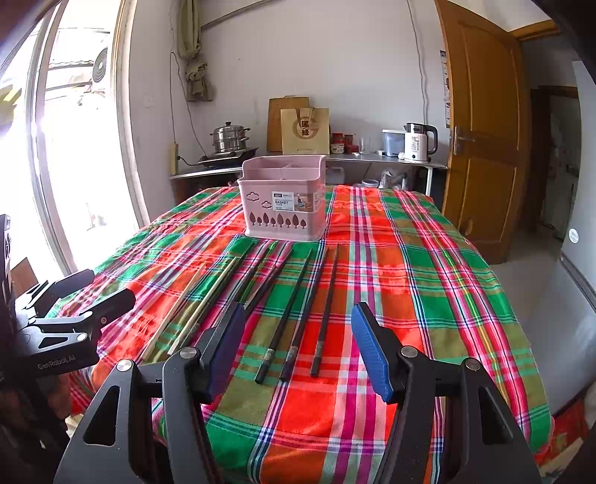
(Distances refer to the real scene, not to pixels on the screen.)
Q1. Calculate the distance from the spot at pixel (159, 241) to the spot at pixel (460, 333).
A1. roughly 55.2 centimetres

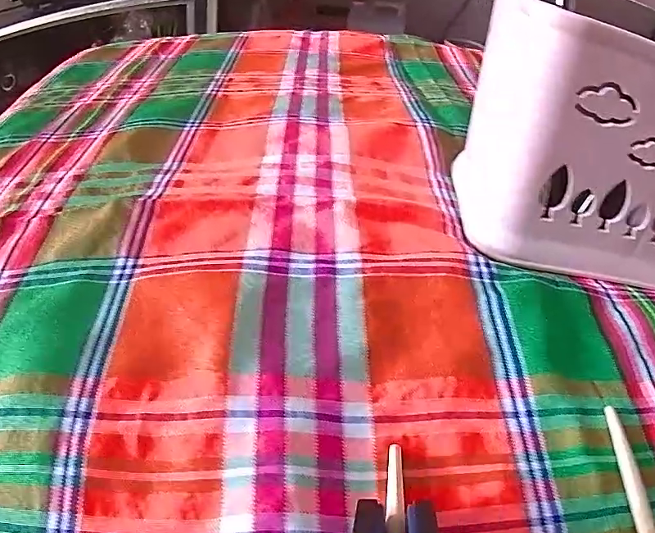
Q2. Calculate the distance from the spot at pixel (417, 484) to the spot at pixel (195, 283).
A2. roughly 10.4 centimetres

